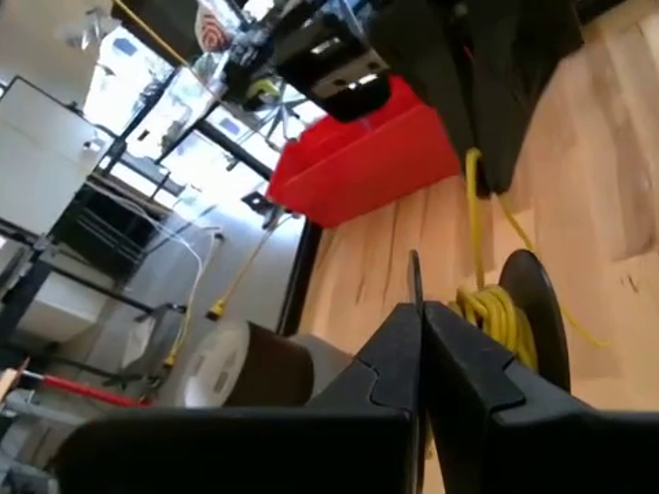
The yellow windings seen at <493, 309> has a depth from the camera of 137mm.
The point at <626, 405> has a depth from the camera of 254mm.
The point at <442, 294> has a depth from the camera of 420mm.
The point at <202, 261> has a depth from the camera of 3681mm.
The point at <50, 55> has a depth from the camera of 3683mm.
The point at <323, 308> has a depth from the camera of 560mm.
